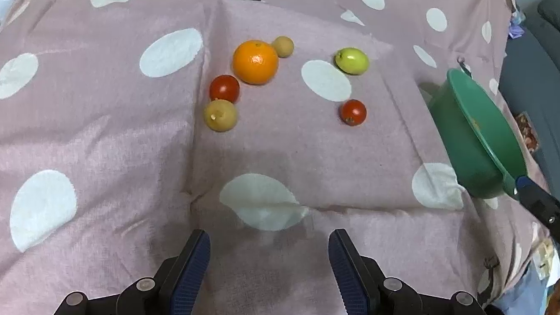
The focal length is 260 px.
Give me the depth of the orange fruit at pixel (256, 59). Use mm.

About 229 millimetres

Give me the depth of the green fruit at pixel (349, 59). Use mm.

About 296 millimetres

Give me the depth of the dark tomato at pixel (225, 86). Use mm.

About 215 millimetres

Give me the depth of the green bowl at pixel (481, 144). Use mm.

About 218 millimetres

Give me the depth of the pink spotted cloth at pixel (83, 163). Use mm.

About 161 millimetres

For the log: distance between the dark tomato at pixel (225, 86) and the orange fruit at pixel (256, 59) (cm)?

About 4.2 centimetres

